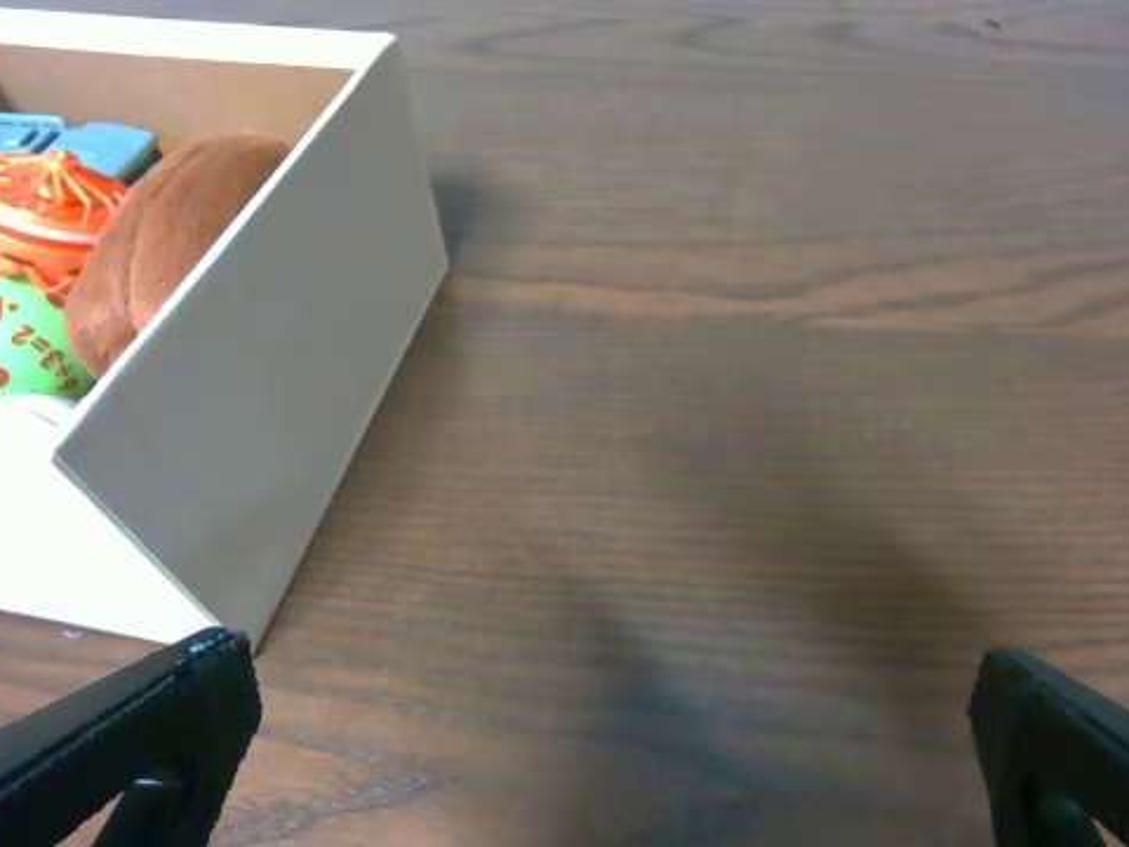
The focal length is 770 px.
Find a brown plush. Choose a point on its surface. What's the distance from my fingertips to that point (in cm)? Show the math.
Where the fingertips would meet: pixel (605, 700), depth ≈ 9.5 cm
Brown plush: pixel (182, 203), depth ≈ 22.3 cm
Forward = object depth - fingertip depth = 22.3 - 9.5 = 12.8 cm
Right of the fingertips ≈ -12.5 cm
Down from the fingertips ≈ -9.9 cm
Total distance = √(forward² + right² + down²) = √(12.8² + (-12.5)² + (-9.9)²) = 20.4 cm
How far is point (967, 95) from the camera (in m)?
0.424
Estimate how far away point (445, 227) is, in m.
0.358
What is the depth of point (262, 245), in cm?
20.4
